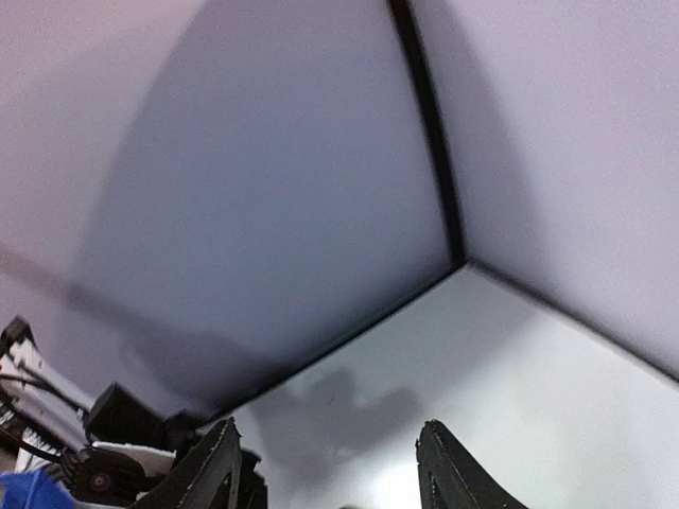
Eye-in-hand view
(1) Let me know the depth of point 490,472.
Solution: 41.2 cm
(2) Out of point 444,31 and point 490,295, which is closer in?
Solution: point 444,31
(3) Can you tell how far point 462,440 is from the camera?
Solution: 47.3 cm
